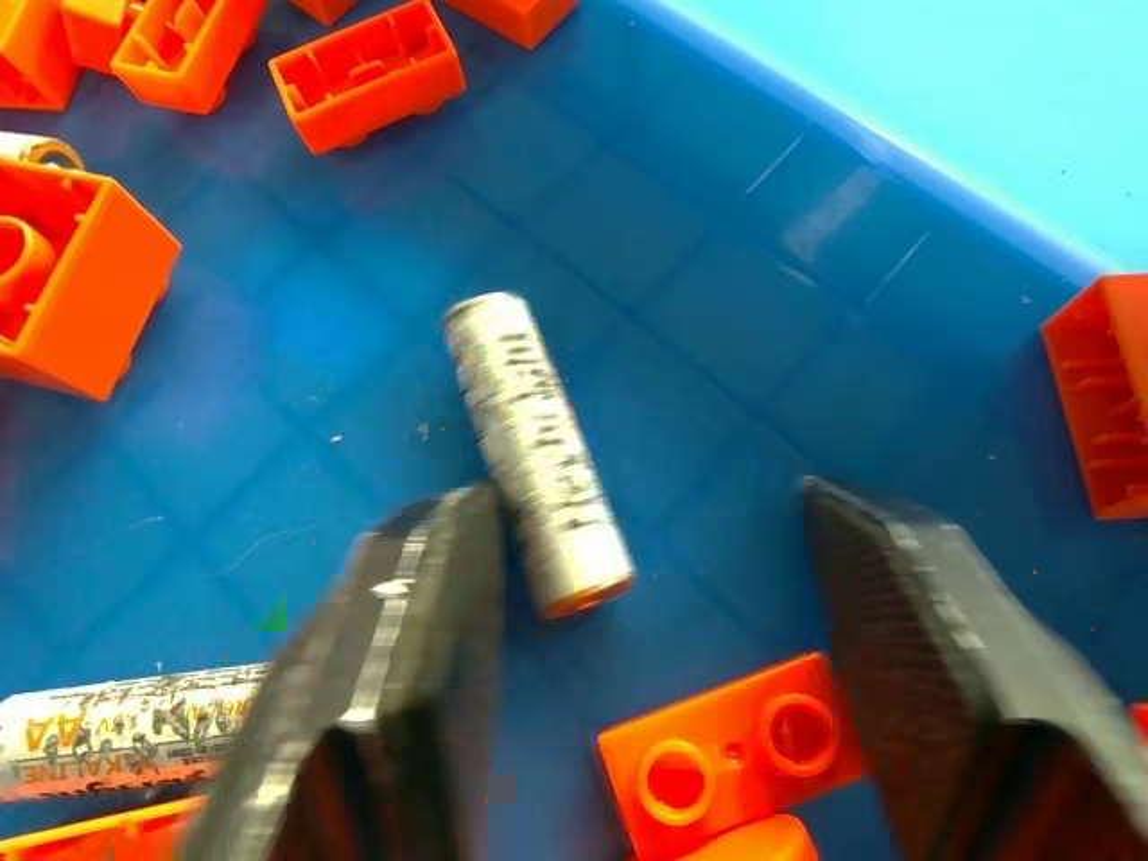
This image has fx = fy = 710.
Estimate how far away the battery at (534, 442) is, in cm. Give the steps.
Real size ≈ 4.7 cm
Opposite edges: (482, 296), (592, 605)
Size in the image = √((592 − 482)² + (605 − 296)²) = 328 px
Depth = focal length × real size / size in the image = 710 × 4.7 / 328 = 10.2 cm
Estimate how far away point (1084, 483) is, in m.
0.097
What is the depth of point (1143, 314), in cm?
9.0
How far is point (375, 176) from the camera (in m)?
0.126
